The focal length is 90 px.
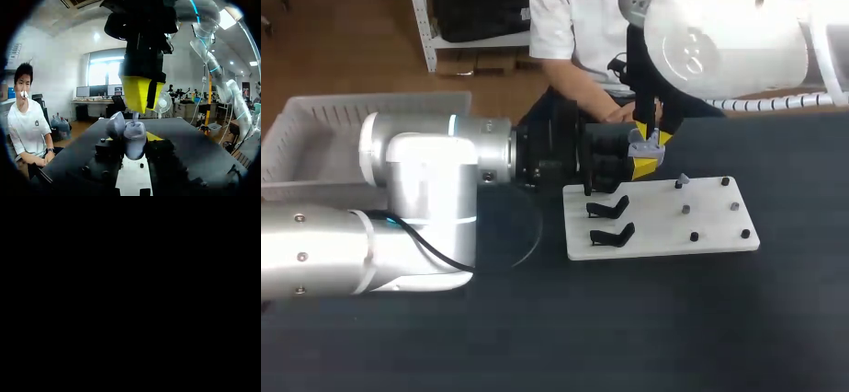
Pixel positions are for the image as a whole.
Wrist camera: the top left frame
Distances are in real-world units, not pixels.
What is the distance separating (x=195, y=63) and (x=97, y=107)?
4118mm

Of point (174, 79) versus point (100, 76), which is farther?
point (100, 76)

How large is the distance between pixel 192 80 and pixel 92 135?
337.6cm

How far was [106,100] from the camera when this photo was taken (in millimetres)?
2143

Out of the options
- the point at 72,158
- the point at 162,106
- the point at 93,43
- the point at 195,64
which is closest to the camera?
the point at 72,158

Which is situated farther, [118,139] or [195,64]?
[195,64]

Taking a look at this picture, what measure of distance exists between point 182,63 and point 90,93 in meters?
3.39

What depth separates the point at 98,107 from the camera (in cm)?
290.3

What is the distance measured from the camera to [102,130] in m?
0.45

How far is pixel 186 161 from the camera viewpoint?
18.9 centimetres

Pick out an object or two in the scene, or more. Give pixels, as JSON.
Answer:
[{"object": "earbud", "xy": [134, 116]}]

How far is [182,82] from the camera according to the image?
266.1 centimetres

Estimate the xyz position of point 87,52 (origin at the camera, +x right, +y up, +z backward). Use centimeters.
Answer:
(-180.5, 184.1, -257.5)

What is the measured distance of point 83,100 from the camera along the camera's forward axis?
220.0cm

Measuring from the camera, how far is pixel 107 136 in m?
0.39

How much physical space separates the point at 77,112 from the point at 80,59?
80.10 inches

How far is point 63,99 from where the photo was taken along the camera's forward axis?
1952 mm

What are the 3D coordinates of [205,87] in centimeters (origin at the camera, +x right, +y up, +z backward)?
(273.7, 48.7, -242.3)
